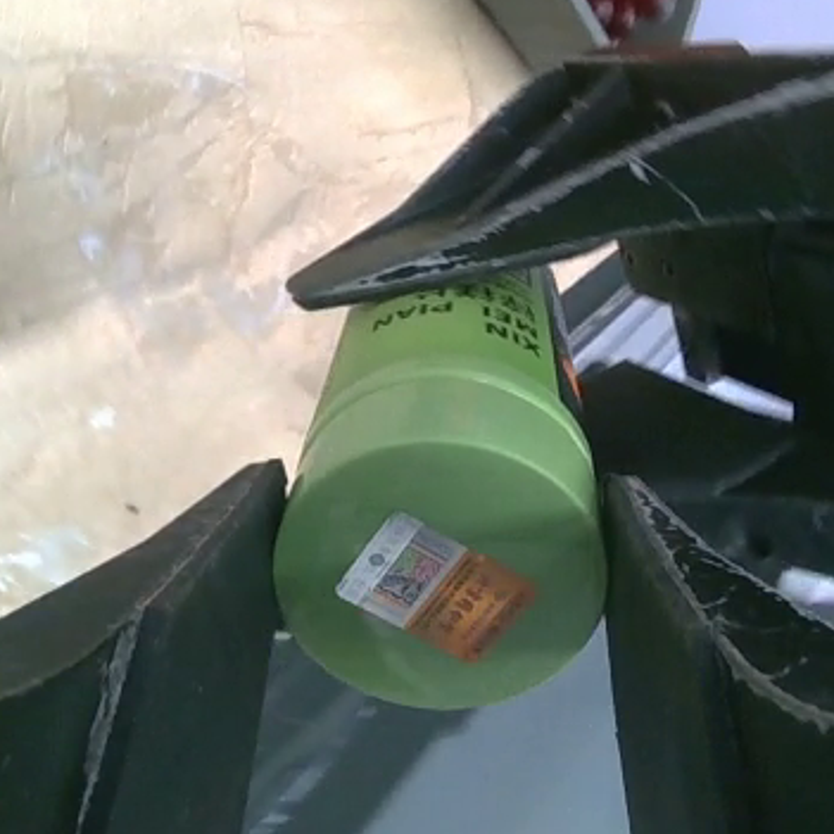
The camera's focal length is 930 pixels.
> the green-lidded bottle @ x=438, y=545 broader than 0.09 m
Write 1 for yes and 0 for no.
0
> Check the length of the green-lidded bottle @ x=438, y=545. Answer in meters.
0.070
